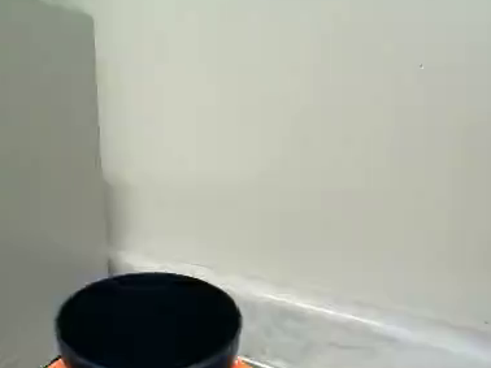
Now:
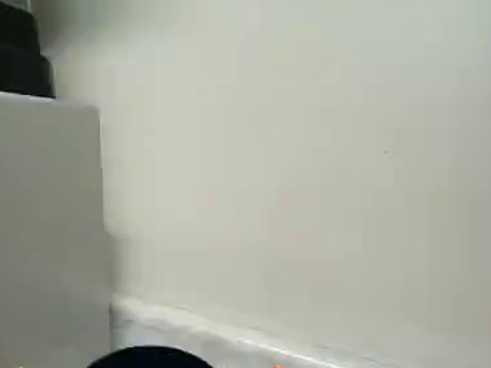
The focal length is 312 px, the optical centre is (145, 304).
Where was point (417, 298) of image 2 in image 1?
[446, 236]
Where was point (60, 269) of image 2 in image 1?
[49, 205]
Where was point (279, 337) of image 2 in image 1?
[290, 288]
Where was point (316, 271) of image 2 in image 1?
[333, 210]
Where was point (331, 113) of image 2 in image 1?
[358, 20]
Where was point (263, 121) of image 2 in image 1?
[278, 33]
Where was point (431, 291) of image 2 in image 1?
[462, 228]
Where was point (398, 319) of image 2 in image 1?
[422, 262]
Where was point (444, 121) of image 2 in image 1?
[484, 26]
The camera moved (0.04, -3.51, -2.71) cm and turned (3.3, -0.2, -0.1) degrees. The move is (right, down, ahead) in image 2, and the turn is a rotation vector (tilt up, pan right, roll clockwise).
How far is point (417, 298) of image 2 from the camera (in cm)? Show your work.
Match in image 1: (446, 236)
Lens distortion: small
Corrected for the turn = (446, 236) rotated by (-3.3, 0.2, 0.1) degrees = (445, 255)
Shift in y = 255 - 298 = -43 px
Pixels from centre = 255 - 304 = -49 px
Depth = (focal length * move down - pixels from centre * move ahead) / shift = (312 * (-3.51) - (-49) * (-2.71)) / (-43) = (-1095.12 - 132.79) / (-43) = -1227.91 / (-43) = 28.6 cm
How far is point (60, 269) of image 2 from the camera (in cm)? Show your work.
Match in image 1: (49, 205)
Lens distortion: small
Corrected for the turn = (49, 205) rotated by (-3.3, 0.2, 0.1) degrees = (52, 224)
Shift in y = 224 - 269 = -45 px
Pixels from centre = 224 - 304 = -80 px
Depth = (focal length * move down - pixels from centre * move ahead) / shift = (312 * (-3.51) - (-80) * (-2.71)) / (-45) = (-1095.12 - 216.8) / (-45) = -1311.92 / (-45) = 29.2 cm
